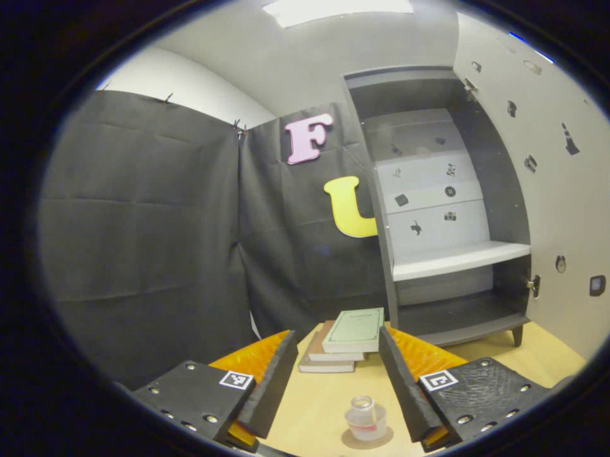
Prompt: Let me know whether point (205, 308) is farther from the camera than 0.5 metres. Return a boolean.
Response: True

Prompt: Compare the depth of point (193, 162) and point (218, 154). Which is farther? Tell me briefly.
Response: Point (218, 154) is deeper.

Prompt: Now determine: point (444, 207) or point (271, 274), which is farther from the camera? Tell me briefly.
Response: It would be point (271, 274).

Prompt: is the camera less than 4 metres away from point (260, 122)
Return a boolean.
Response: True

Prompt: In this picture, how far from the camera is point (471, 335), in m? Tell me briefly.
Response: Approximately 0.290 metres.

